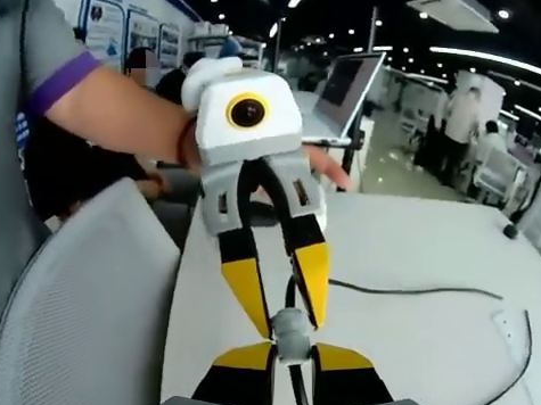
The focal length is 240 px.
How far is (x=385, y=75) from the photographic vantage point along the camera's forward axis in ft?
13.29

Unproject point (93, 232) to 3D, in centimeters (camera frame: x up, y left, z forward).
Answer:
(-3.0, 21.8, 23.6)

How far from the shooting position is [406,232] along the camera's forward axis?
497 millimetres

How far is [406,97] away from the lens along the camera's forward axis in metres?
3.89

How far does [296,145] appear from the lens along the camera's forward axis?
0.18m

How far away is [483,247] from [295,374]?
694mm

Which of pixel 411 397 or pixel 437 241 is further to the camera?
pixel 437 241

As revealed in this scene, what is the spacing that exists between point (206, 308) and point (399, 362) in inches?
10.97

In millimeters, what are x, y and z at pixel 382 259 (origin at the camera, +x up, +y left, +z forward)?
(-107, -213, 414)

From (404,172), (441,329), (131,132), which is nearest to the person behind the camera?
(131,132)

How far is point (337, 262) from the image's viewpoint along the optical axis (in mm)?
403

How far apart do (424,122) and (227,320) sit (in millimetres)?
4631

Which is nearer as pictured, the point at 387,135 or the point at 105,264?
the point at 105,264

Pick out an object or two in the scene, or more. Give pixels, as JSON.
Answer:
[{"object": "cable gland", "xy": [293, 332]}, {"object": "black cable", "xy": [304, 399]}]

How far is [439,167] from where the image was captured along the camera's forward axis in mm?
2849

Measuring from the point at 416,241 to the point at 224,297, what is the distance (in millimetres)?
428

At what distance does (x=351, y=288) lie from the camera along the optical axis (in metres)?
0.35

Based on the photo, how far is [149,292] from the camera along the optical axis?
29.9 centimetres
